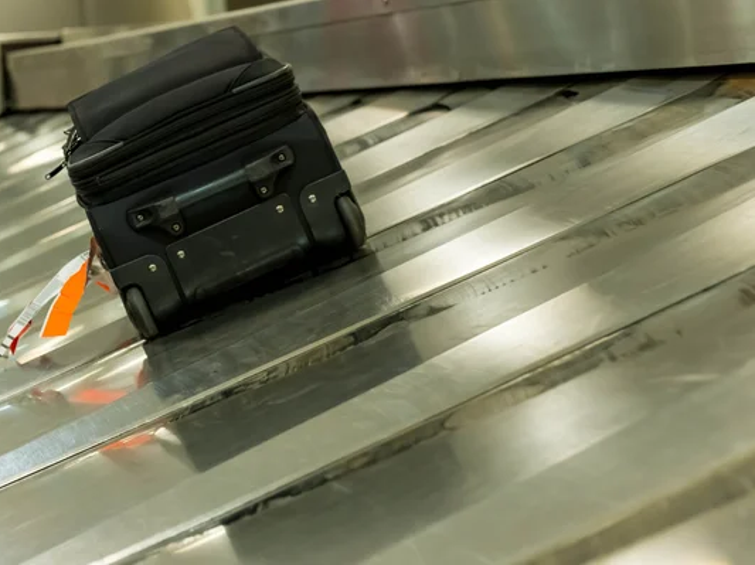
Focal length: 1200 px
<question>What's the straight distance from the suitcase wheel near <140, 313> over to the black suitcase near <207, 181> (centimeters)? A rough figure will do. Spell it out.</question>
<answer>twenty centimetres</answer>
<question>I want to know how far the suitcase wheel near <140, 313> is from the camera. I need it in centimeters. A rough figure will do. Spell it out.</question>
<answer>one hundred sixty-one centimetres</answer>
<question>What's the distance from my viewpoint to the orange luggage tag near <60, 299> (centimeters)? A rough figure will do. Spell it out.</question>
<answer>one hundred sixty-eight centimetres</answer>
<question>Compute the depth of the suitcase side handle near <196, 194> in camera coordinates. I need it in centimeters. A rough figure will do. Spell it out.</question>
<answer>one hundred sixty centimetres</answer>
